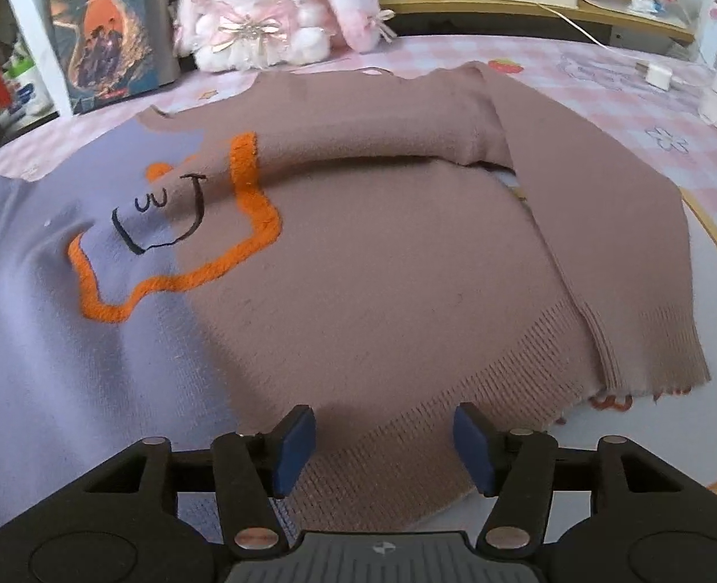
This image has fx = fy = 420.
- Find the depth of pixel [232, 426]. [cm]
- 14.8 cm
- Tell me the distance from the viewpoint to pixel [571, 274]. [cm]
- 16.5 cm
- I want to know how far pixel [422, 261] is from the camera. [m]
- 0.195 m
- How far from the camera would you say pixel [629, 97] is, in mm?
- 329 mm
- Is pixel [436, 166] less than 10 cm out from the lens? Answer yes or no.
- No
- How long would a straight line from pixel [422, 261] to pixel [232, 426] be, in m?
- 0.110 m
